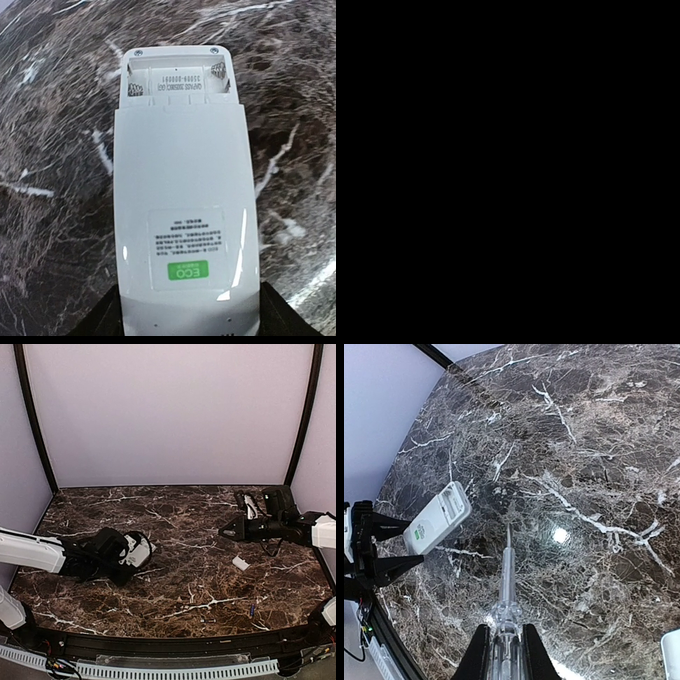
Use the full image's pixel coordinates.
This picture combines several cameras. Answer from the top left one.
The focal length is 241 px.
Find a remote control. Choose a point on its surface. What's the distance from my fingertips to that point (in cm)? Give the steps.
Where the fingertips would meet: at (192, 295), depth ≈ 9.2 cm
Remote control: at (181, 210), depth ≈ 8.7 cm
Forward = object depth - fingertip depth = 8.7 - 9.2 = -0.5 cm
Right of the fingertips ≈ -0.4 cm
Down from the fingertips ≈ -3.9 cm
Total distance = sqrt(forward^2 + right^2 + down^2) = sqrt((-0.5)^2 + (-0.4)^2 + (-3.9)^2) = 4.0 cm
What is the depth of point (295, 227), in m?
0.134
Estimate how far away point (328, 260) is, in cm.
12.6
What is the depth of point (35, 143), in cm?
18.1
